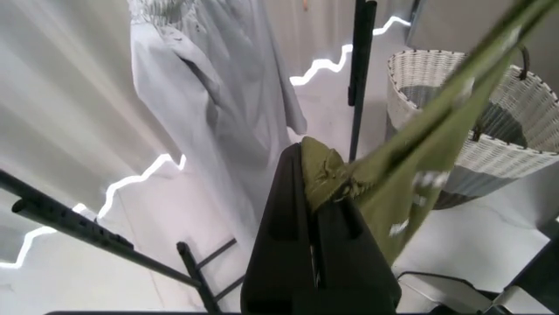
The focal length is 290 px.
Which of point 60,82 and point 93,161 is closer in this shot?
point 60,82

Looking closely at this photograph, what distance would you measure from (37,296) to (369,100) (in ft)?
5.358

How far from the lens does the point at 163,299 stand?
1.002 metres

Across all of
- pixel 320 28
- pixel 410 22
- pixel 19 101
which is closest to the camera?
pixel 19 101

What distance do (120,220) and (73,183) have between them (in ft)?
0.772

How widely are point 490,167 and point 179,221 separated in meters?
1.089

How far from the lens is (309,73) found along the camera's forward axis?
154.4 cm

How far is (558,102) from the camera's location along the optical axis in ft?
2.366

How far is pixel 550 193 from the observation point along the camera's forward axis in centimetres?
102.7

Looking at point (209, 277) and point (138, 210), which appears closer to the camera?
point (209, 277)

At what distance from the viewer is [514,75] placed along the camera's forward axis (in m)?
0.813

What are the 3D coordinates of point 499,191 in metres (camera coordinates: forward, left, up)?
(1.062, -0.836, -0.124)

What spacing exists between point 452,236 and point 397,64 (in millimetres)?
631

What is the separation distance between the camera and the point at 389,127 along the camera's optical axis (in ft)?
3.155

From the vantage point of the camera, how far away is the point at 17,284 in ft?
3.657

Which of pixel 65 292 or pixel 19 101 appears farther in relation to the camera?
pixel 65 292

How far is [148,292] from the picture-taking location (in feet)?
3.361

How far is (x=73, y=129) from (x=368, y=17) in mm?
1028

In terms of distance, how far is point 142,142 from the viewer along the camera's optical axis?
1212 mm

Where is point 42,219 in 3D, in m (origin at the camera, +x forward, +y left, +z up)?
(0.449, 0.376, -0.097)

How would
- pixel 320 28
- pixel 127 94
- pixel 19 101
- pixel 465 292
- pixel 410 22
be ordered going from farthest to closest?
pixel 410 22, pixel 320 28, pixel 127 94, pixel 19 101, pixel 465 292

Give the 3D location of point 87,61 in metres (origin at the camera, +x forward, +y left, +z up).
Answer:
(0.903, 0.609, 0.310)

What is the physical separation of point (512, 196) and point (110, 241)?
130.5cm
